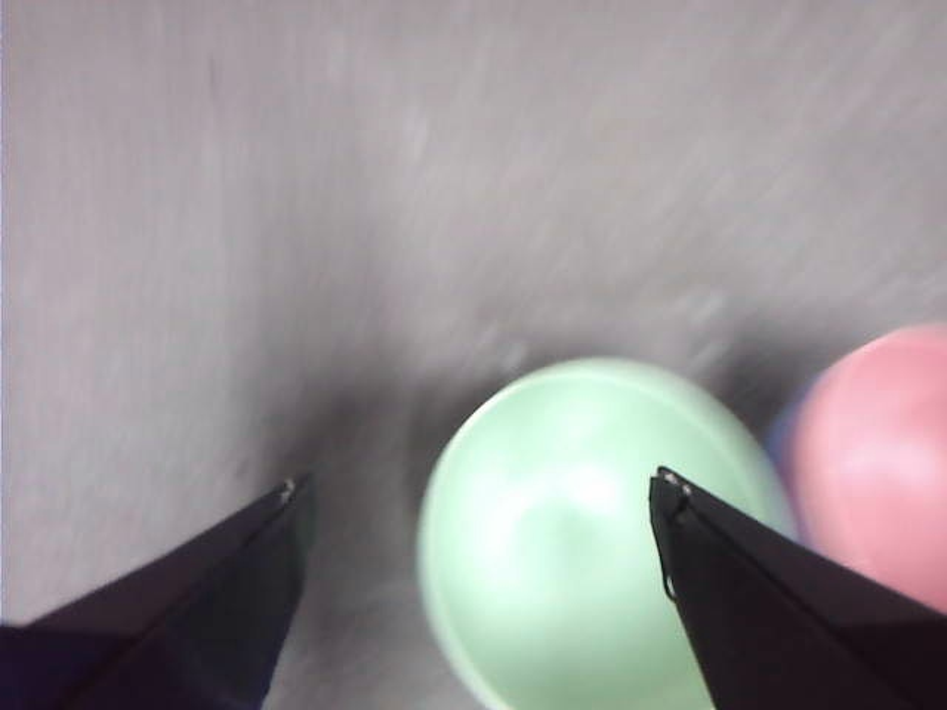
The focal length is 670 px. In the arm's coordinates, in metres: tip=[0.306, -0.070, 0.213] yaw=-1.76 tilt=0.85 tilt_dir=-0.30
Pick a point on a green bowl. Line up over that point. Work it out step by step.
Green bowl: at (577, 525)
Spot straight below the gripper: (440, 596)
Gap right in the picture ≈ 0.070 m
Gap up in the picture ≈ 0.042 m
Picture right, in the arm's axes = (cos(yaw), sin(yaw)) = (cos(-1.76), sin(-1.76)) = (-0.188, -0.982)
Picture up, in the arm's axes = (-sin(yaw), cos(yaw)) = (0.982, -0.188)
Move = gap right * picture right + gap up * picture up = 0.070 * (-0.188, -0.982) + 0.042 * (0.982, -0.188) = (0.028, -0.077) m
Target = tip + move = (0.306, -0.070) + (0.028, -0.077) = (0.334, -0.147) m
Length of the move = sqrt(0.028^2 + (-0.077)^2) = 0.082 m
Already lined up (within 0.02 m)? 0.082 >= 0.02, so no
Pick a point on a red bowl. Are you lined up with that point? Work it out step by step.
Red bowl: at (875, 451)
Spot straight below the gripper: (440, 596)
Gap right in the picture ≈ 0.206 m
Gap up in the picture ≈ 0.071 m
Picture right, in the arm's axes = (cos(yaw), sin(yaw)) = (cos(-1.76), sin(-1.76)) = (-0.188, -0.982)
Picture up, in the arm's axes = (-sin(yaw), cos(yaw)) = (0.982, -0.188)
Move = gap right * picture right + gap up * picture up = 0.206 * (-0.188, -0.982) + 0.071 * (0.982, -0.188) = (0.031, -0.216) m
Target = tip + move = (0.306, -0.070) + (0.031, -0.216) = (0.337, -0.286) m
Length of the move = sqrt(0.031^2 + (-0.216)^2) = 0.218 m
Lined up (within 0.02 m)? 0.218 >= 0.02, so no
